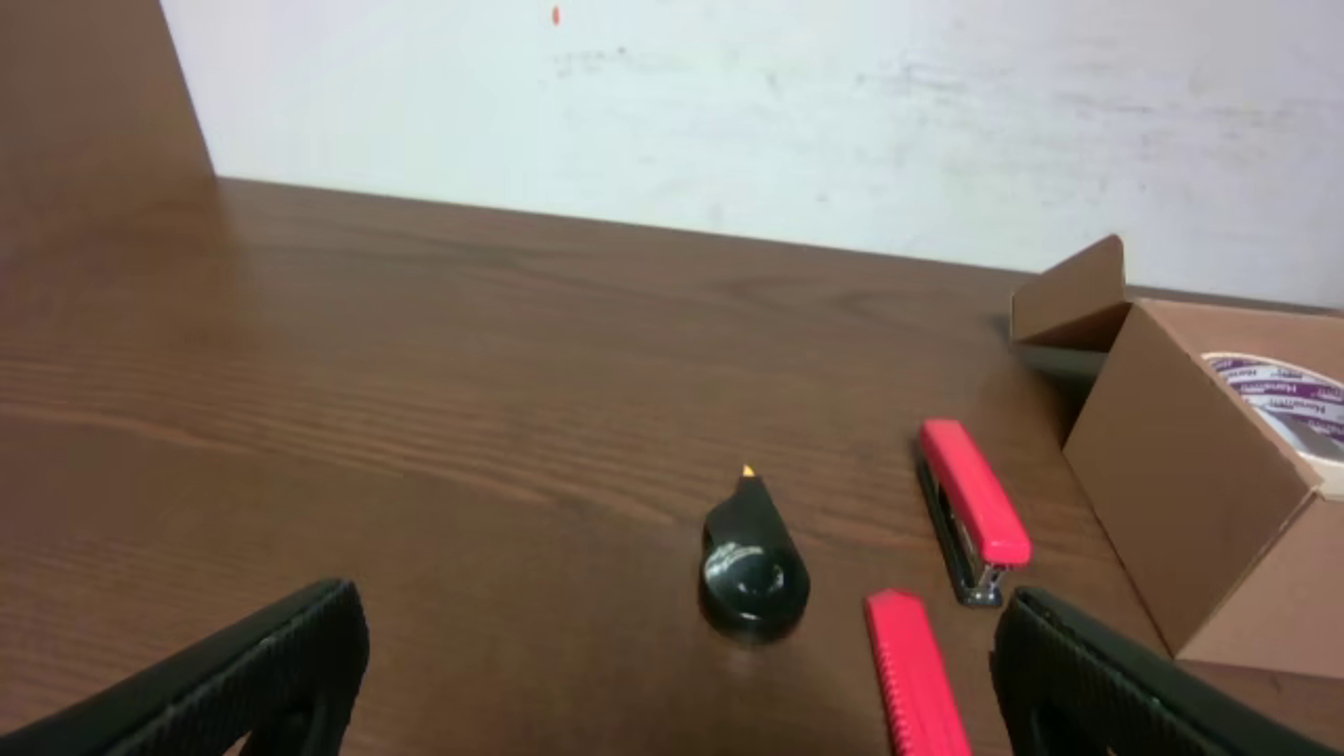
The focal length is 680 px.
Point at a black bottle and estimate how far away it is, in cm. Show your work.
Pixel: (752, 570)
Edge pixels: (715, 508), (777, 637)
Apparent size = sqrt((777 - 715)**2 + (637 - 508)**2) = 143 px
Real size ~ 6.1 cm
Distance from the camera = focal length * real size / apparent size = 680 * 6.1 / 143 = 29.0 cm
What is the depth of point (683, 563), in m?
0.309
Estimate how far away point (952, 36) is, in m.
0.500
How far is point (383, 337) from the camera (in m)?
0.448
